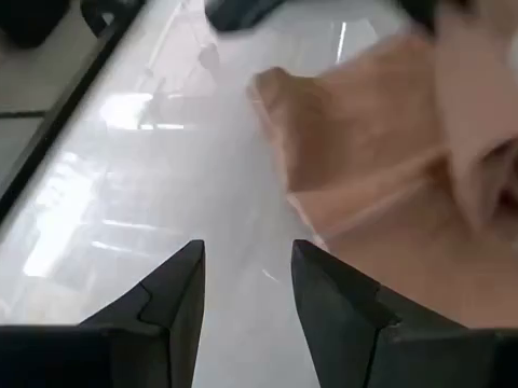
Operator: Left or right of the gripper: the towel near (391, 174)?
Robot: Right
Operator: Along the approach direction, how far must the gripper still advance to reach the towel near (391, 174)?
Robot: 12 centimeters
